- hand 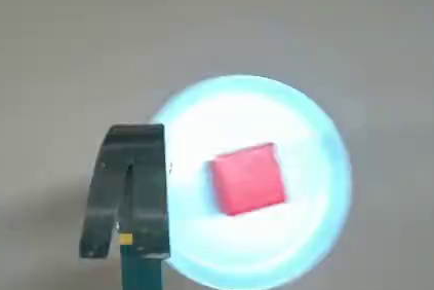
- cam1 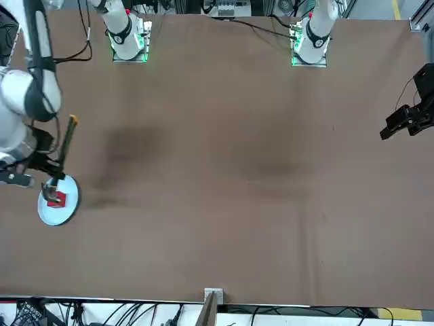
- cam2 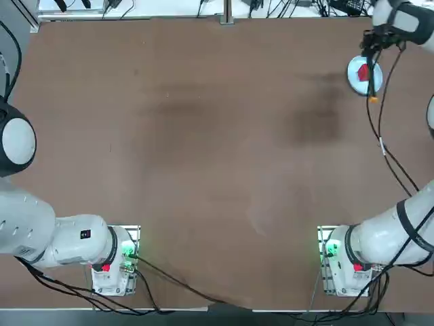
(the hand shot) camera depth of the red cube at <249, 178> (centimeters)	31
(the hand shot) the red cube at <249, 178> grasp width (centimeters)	5
